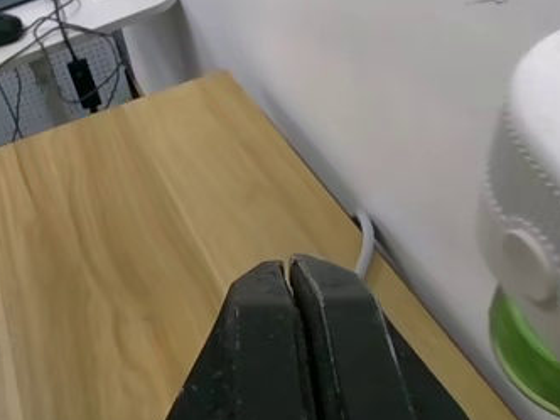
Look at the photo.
Query: How far away from the viewer does the point at column 5, row 334 sit (inches)?
Result: 16.5 inches
Query: How far from the camera would you say the point at column 274, row 346 is (inches)?
Result: 2.8 inches
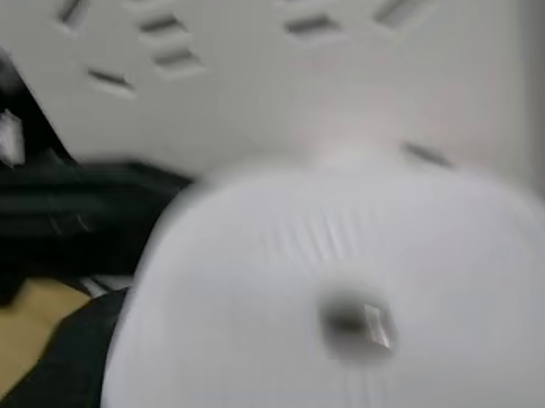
Query: How far away from the viewer does the mosquito repellent heater at column 366, row 358 sit (inches)?
Result: 2.5 inches
Query: How far from the camera would you say the point at column 467, row 339 is (inches)?
Result: 2.5 inches
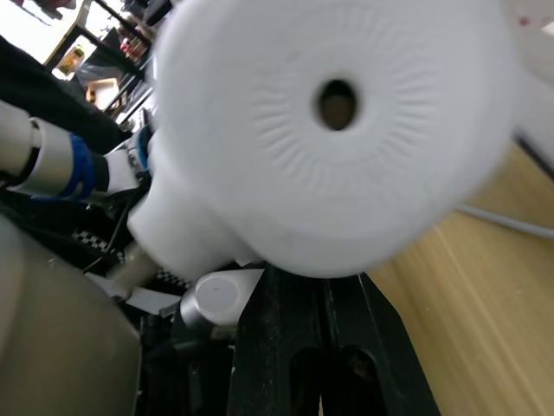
Query: How far away from the viewer does the heater at column 337, row 130 sit (inches)?
Result: 2.3 inches
Query: How far from the camera would you say the point at column 339, row 191 is (inches)?
Result: 2.2 inches
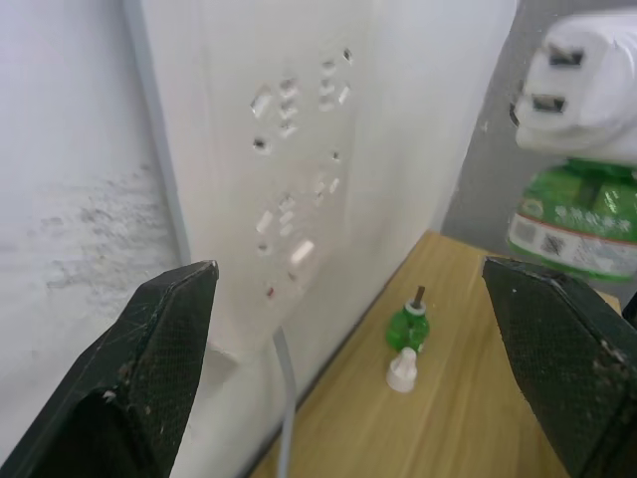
Query: How far away from the viewer does the point at column 269, row 108 sit (inches)?
Result: 4.9 inches
Query: How far from the camera would you say the white cap at column 400, row 369 is (inches)?
Result: 14.4 inches
